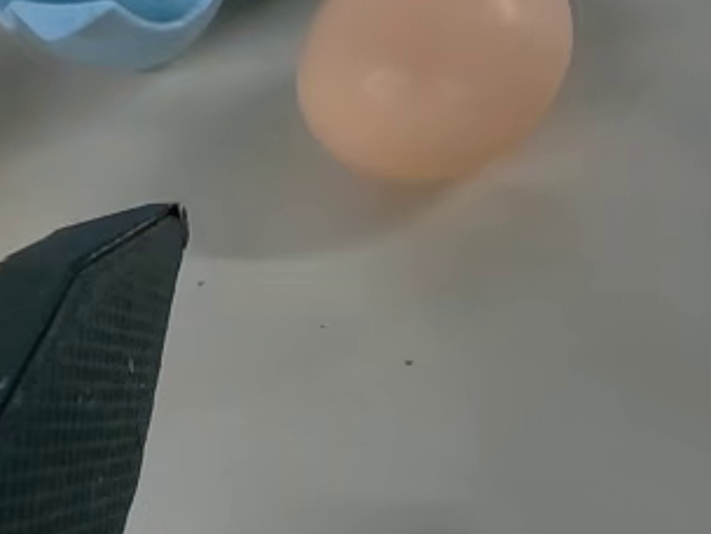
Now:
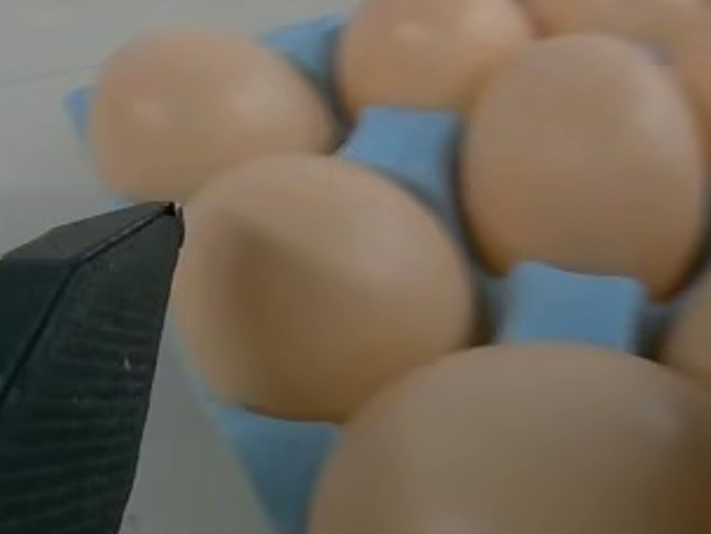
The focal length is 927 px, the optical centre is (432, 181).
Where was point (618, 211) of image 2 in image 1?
out of view
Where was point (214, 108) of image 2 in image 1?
out of view
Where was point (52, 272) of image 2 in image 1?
on the gripper
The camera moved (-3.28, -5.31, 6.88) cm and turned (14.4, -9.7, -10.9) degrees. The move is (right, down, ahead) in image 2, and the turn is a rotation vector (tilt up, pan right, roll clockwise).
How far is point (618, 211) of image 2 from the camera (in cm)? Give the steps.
In image 1: out of view, so can't triangulate
Depth ~ 14.1 cm
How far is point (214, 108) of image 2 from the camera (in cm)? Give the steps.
In image 1: out of view, so can't triangulate
Depth ~ 15.4 cm
